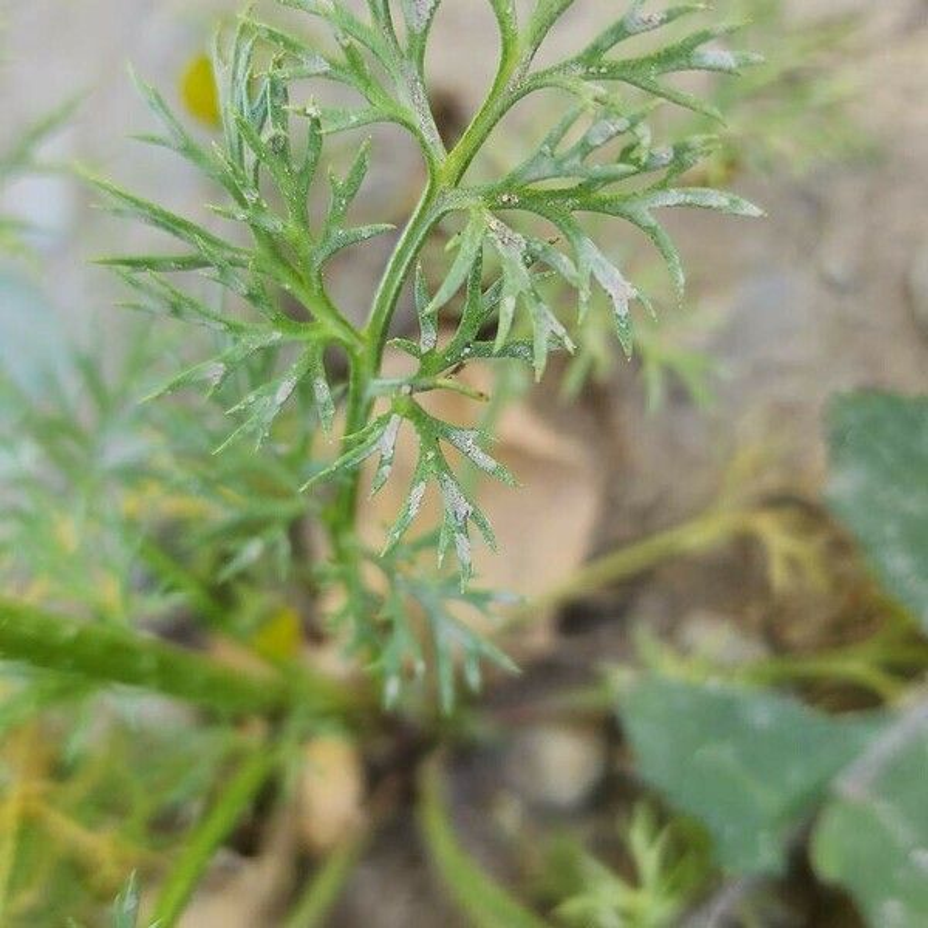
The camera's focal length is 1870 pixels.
Width across the small pebble seen at (557, 764), please.

approximately 0.011 metres

Looking at the broad green leaf seen at (738, 763), how wide is it?

approximately 0.027 metres

Estimate how far the green plant stem seen at (376, 353) lies from the broad green leaf seen at (738, 763) in the physical scene.

approximately 0.090 metres

Guess how far the broad green leaf seen at (738, 763) is from the lens.

approximately 0.234 metres

Distance of the small pebble seen at (557, 764) from the lens?

approximately 0.253 metres

